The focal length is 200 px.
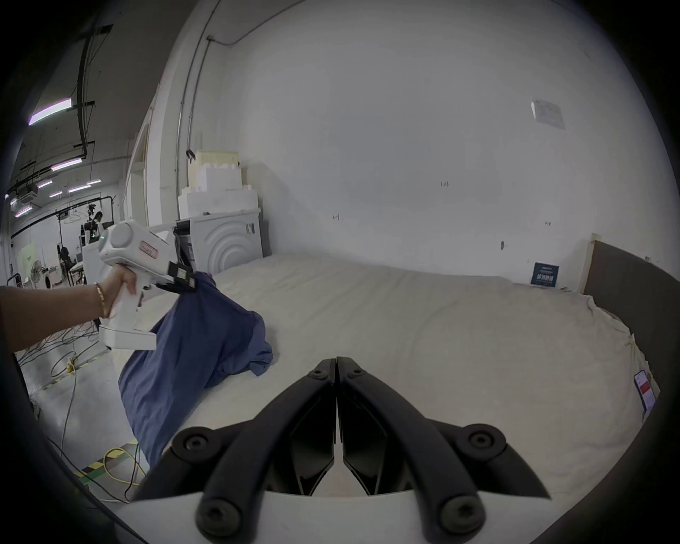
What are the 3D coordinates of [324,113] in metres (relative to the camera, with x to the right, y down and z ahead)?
(-0.105, -1.038, 1.044)

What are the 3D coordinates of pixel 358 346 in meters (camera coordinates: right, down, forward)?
(0.044, 0.178, 0.459)

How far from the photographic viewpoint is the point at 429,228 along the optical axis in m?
0.988

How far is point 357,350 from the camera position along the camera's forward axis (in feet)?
1.465

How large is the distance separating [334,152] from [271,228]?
782 mm

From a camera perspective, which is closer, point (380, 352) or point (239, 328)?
point (239, 328)

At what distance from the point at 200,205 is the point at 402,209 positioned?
1.191 m

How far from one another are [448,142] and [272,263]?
3.916ft

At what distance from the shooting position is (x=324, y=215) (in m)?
1.271

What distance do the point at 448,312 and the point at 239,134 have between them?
2.100 m

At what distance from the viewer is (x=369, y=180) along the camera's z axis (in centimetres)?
106.6

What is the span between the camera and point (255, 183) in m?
1.497

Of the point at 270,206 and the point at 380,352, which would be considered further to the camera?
the point at 270,206

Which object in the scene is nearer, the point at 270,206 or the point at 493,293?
the point at 493,293

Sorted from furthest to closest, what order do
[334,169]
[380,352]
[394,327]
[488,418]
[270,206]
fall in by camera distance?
[270,206]
[334,169]
[394,327]
[380,352]
[488,418]

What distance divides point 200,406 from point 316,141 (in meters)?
1.419

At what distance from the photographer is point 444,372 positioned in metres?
0.355

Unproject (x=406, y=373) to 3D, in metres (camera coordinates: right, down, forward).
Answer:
(0.136, 0.209, 0.369)

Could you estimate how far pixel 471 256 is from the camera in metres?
0.914

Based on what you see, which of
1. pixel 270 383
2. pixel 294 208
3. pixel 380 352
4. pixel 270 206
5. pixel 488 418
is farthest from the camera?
pixel 270 206

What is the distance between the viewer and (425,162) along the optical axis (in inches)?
35.13

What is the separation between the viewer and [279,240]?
5.007 ft

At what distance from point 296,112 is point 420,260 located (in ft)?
4.314
